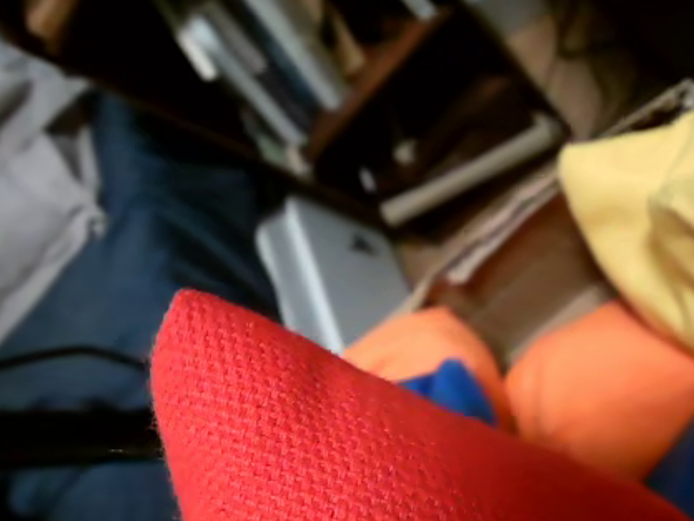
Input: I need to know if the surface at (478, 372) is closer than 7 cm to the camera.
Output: Nope
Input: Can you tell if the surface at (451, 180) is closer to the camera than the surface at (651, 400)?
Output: Nope
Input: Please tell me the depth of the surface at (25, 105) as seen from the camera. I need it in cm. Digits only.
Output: 80.1
